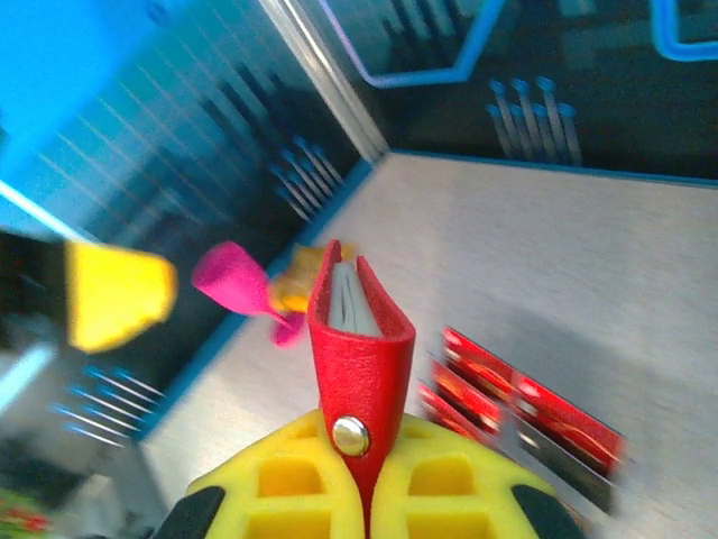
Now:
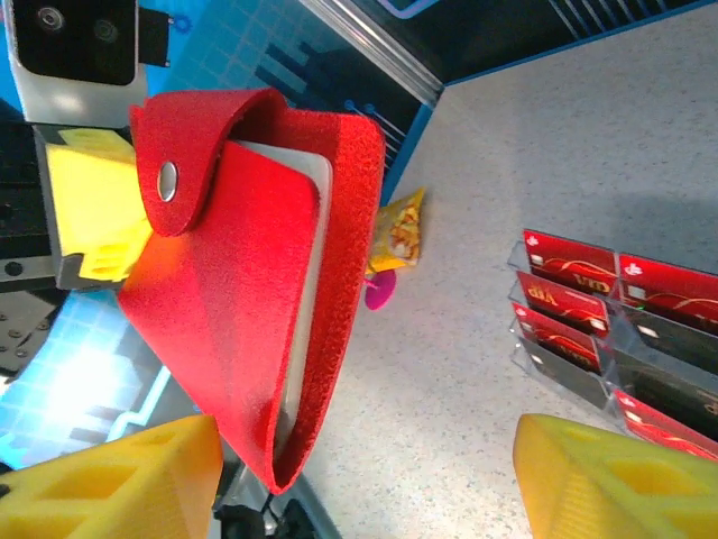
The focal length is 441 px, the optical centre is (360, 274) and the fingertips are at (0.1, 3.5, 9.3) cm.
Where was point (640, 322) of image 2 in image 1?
[524, 432]
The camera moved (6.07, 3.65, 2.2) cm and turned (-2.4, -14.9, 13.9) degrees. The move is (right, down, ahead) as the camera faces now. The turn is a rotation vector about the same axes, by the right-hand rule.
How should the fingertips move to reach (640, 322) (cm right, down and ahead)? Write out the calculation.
Same point in image 1: (524, 432)
Lens distortion: small
Corrected for the turn = (524, 432) rotated by (2.4, 14.9, -13.9) degrees = (706, 370)
Shift in x = 706 - 640 = 66 px
Pixels from centre = 706 - 360 = 346 px
Depth = (focal length · move right - pixels from centre · move ahead) / shift = (441 · 6.07 - 346 · 2.2) / 66 = (2676.87 - 761.2) / 66 = 1915.67 / 66 = 29.0 cm
Right of the camera ≈ 18.6 cm
Down from the camera ≈ 3.3 cm
Offset = (right, down, depth) - fingertips = (18.6, 3.3, 29.0) - (0.1, 3.5, 9.3) = (18.5, -0.2, 19.7) cm
Would closing now pinch that exact spot? no
